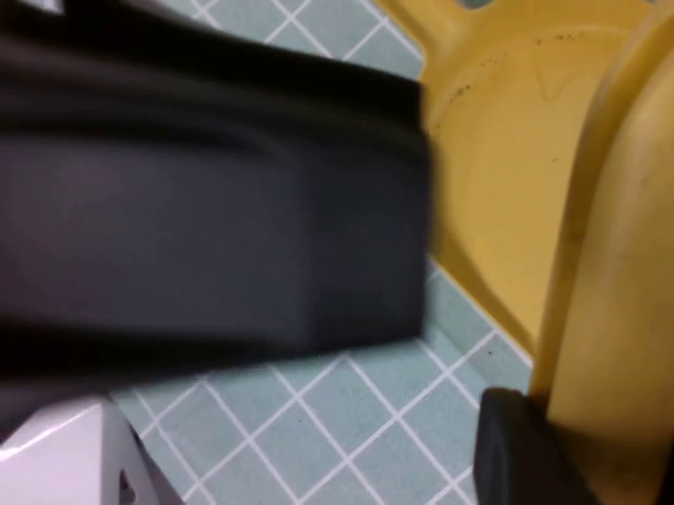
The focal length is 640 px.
> What's the z-distance of the spot at pixel (512,405) from the camera?
A. 5 cm
B. 7 cm
C. 11 cm
D. 4 cm
C.
> What's the z-distance of the spot at pixel (439,338) from the camera?
A. 58 cm
B. 90 cm
C. 38 cm
C.
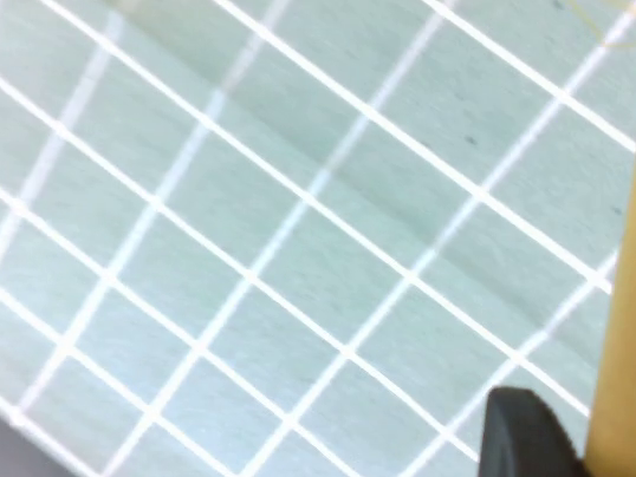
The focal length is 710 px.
> What's the z-distance of the spot at pixel (144,266) from the camera?
A. 17 cm
B. 29 cm
C. 10 cm
B.
> What's the z-distance of the spot at pixel (498,239) from the camera?
A. 14 cm
B. 25 cm
B.
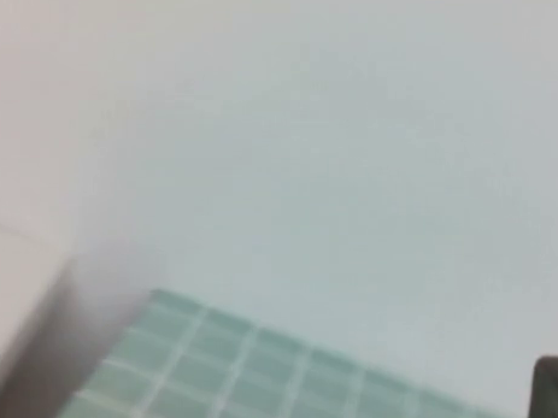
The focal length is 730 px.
> What's the z-distance of the spot at pixel (240,19) from the camera?
A. 56 cm
B. 97 cm
A.
> What's the z-distance of the spot at pixel (4,206) from the camera?
A. 11 cm
B. 37 cm
C. 69 cm
D. 20 cm
C.
